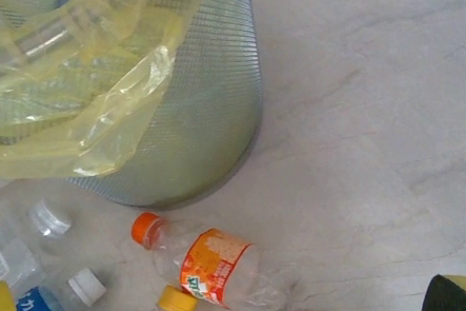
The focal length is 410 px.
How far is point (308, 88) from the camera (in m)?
0.42
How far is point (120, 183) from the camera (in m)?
0.31
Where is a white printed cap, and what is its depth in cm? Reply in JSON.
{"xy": [49, 216], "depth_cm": 38.8}
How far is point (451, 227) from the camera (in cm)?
34.1
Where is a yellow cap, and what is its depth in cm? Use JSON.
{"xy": [178, 303], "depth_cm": 33.0}
